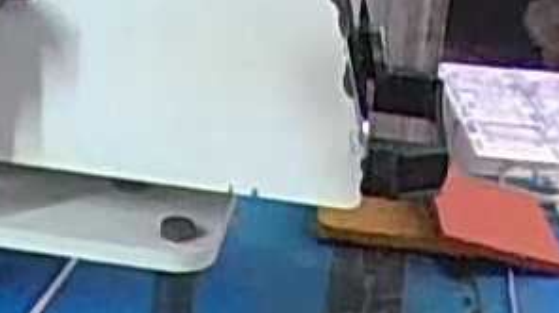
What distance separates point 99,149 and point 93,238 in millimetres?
43

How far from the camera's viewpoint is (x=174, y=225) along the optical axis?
57.4cm

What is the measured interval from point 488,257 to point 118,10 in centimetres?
30.7

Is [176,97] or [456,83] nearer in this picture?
[176,97]

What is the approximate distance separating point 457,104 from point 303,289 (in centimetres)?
150.7

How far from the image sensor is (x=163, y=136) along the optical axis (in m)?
0.525

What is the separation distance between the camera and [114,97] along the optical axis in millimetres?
520

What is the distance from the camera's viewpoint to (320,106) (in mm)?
519

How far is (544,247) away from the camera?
700mm

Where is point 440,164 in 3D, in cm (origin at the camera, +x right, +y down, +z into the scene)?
(7.5, 0.4, 54.7)

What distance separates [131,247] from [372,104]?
0.571 ft

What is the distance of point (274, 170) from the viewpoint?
20.92 inches

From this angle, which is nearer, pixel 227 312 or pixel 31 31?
pixel 31 31

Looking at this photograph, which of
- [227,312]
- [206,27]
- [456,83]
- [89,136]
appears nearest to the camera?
[206,27]

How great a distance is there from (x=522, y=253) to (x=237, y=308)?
179 millimetres

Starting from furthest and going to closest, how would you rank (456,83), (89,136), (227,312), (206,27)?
(456,83) → (227,312) → (89,136) → (206,27)

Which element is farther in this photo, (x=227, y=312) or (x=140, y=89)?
(x=227, y=312)

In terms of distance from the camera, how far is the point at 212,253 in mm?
553

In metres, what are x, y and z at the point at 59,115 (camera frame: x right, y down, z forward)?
(-0.101, -0.019, 0.532)

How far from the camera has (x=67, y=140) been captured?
0.537 m

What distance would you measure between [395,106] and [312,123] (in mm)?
150

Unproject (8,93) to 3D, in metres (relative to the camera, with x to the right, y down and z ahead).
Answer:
(-0.127, -0.030, 0.540)

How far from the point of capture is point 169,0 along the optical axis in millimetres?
480
